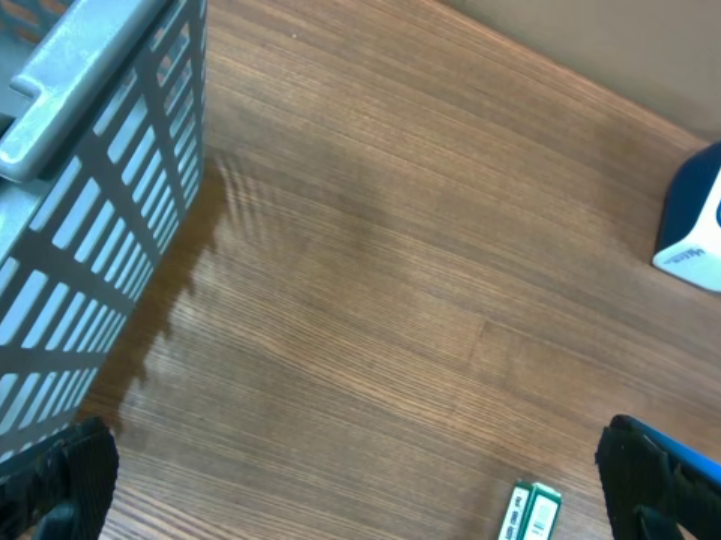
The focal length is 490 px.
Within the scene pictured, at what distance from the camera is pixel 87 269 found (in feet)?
0.64

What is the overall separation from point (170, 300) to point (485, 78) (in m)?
0.35

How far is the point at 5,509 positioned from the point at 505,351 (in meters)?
0.39

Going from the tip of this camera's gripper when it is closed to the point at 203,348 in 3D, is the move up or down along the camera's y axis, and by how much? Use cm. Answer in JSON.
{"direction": "down", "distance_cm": 2.5}

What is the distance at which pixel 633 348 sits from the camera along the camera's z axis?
1.430 ft

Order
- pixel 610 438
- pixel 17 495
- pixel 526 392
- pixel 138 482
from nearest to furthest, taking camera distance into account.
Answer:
pixel 17 495
pixel 610 438
pixel 138 482
pixel 526 392

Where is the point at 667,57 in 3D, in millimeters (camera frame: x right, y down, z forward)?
(284, -197, 446)

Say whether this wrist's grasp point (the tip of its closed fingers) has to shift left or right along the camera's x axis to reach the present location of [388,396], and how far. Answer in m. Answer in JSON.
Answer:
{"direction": "right", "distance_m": 0.023}

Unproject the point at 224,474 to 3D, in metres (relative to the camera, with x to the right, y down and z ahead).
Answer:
(-0.098, 0.148, 0.350)

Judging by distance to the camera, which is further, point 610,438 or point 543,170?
point 543,170

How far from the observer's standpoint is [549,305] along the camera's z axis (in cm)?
42.9

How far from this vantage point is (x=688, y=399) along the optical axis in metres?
0.43

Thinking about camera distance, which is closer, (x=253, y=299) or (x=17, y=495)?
(x=17, y=495)

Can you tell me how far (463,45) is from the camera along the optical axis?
47.4cm

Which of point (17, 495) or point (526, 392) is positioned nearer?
point (17, 495)

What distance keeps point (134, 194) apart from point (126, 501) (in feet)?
0.78

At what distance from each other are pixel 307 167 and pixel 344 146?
0.04 meters

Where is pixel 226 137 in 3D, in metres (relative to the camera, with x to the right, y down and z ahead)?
(-0.112, -0.111, 0.407)

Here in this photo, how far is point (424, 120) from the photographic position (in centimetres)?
44.6

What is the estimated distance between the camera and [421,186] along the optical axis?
431mm

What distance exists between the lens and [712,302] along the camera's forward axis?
46.3 cm

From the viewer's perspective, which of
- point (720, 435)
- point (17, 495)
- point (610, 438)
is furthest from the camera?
point (720, 435)

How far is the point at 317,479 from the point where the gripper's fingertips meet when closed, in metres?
0.29

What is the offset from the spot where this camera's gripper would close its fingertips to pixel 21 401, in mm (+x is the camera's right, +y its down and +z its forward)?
(-135, 19, 98)

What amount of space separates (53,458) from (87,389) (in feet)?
0.91

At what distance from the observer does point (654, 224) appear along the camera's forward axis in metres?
0.47

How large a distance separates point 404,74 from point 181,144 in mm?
264
